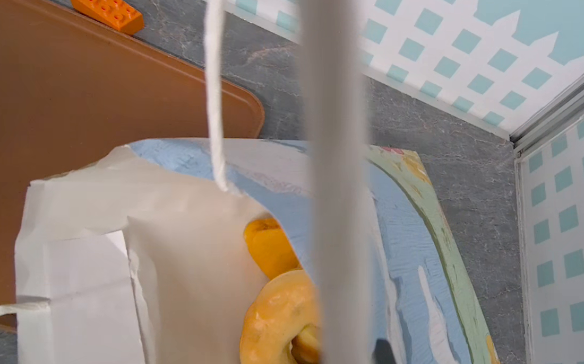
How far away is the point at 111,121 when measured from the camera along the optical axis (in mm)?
393

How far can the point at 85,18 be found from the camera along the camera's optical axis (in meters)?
0.425

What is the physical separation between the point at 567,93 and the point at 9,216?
0.643 m

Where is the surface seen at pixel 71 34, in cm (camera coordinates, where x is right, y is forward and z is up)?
(-22.2, 42.4, 14.7)

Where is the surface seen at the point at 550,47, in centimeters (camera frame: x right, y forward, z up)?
(34.4, 40.8, 16.8)

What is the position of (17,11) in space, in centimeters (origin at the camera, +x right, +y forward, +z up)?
(-27.0, 42.2, 16.4)

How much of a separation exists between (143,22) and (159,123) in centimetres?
13.2

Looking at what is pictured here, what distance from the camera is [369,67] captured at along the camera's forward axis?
53.2 cm

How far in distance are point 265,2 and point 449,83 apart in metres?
0.294

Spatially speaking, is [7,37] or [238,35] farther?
[238,35]

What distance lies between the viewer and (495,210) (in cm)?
44.8

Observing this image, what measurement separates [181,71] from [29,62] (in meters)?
0.131

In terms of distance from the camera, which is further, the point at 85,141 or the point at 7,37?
the point at 7,37

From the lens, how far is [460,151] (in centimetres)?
47.7

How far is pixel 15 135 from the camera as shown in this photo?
14.57 inches

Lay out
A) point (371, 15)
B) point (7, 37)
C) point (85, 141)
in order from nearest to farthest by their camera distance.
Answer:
point (85, 141)
point (7, 37)
point (371, 15)

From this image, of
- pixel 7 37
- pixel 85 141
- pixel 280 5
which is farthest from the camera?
pixel 280 5

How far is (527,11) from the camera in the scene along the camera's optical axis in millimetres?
383

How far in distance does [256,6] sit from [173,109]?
0.209 metres

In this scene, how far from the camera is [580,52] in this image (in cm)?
39.6

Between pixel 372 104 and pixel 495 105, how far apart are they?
0.696 ft

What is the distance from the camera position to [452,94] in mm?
522

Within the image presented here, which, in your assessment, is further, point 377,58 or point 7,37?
point 377,58
